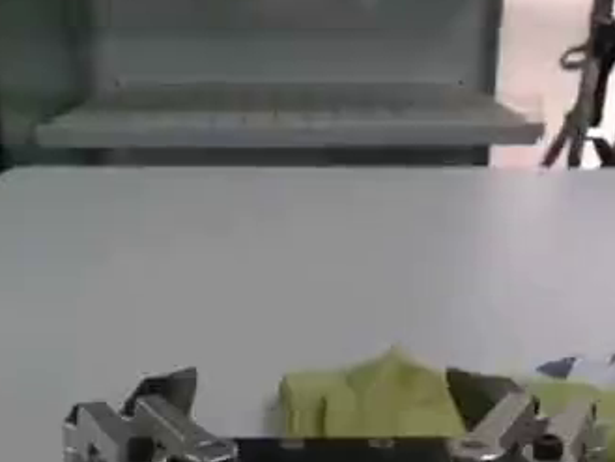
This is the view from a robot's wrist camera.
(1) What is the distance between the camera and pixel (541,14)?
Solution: 4.7 feet
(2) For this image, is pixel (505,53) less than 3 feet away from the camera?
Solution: nope
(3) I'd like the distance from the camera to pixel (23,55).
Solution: 3.5 feet
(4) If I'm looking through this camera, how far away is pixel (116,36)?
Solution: 4.5 feet
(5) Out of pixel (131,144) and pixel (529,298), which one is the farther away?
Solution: pixel (131,144)
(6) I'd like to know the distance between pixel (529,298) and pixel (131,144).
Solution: 2.8 feet
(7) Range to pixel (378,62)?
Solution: 4.7 feet
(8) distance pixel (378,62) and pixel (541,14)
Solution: 1.3 feet
